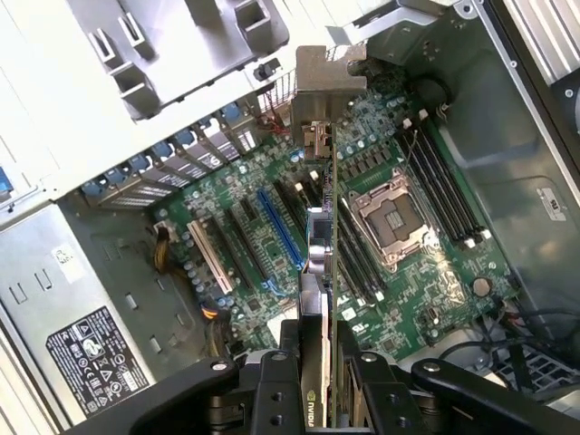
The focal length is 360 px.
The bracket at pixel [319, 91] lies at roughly 135 millimetres from the camera.
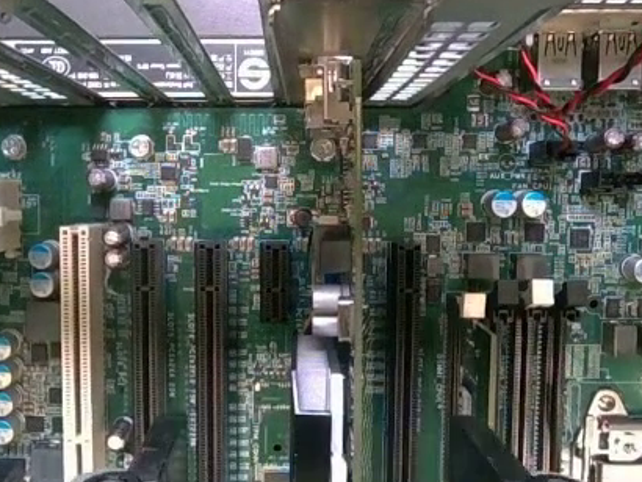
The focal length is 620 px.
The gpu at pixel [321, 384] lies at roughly 137 millimetres from the camera.
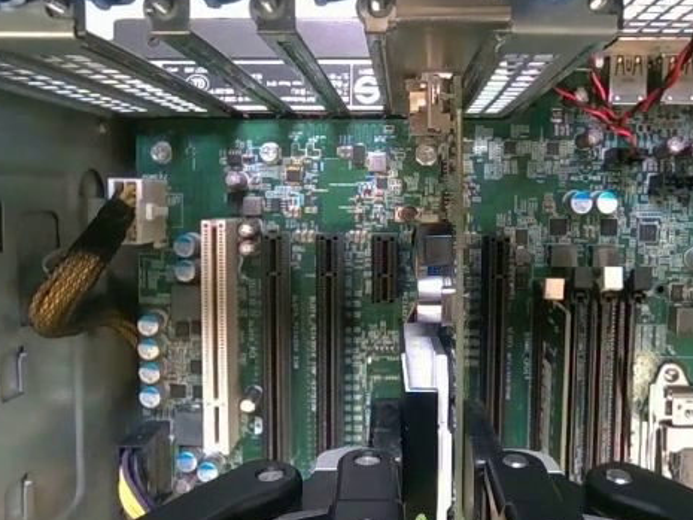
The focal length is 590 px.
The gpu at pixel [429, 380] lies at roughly 158 millimetres from the camera.
